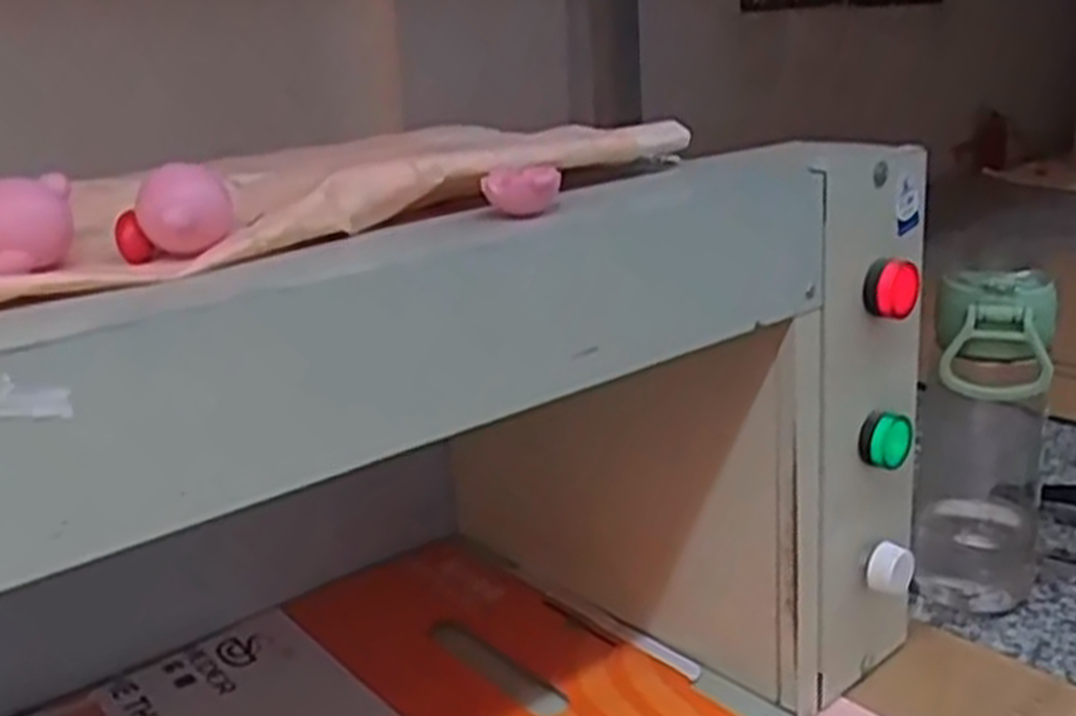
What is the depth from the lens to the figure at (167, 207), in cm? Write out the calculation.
Edge pixels: (115, 221), (234, 221)
True span across the view ≈ 3.8 cm
Span in pixels = 234 - 115 = 119 px
Focal length ≈ 1080 px
Depth = focal length · true span / span in pixels = 1080 · 3.8 / 119 = 34.5 cm
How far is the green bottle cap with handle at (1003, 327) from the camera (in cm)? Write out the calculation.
Edge pixels: (996, 270), (996, 401)
True span across the view ≈ 7.3 cm
Span in pixels = 401 - 270 = 131 px
Depth = focal length · true span / span in pixels = 1080 · 7.3 / 131 = 60.2 cm
